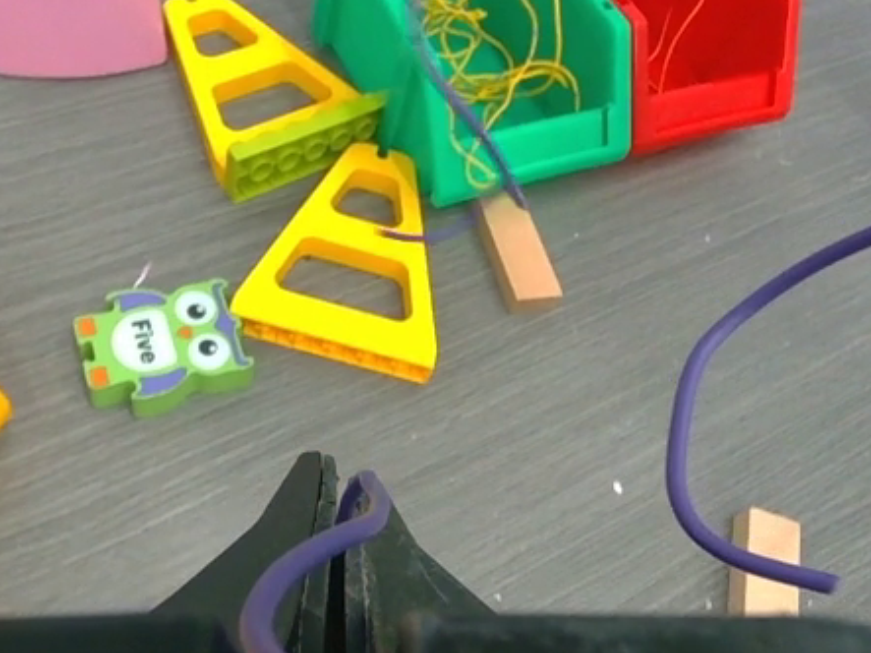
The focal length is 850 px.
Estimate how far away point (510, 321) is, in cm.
42.3
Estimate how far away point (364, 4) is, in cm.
43.0
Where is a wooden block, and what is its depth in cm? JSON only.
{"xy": [765, 534], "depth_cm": 37.2}
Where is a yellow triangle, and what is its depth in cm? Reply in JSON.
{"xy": [384, 343], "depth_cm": 38.5}
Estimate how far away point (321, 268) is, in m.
0.418
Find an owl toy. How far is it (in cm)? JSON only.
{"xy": [164, 343], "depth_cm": 36.3}
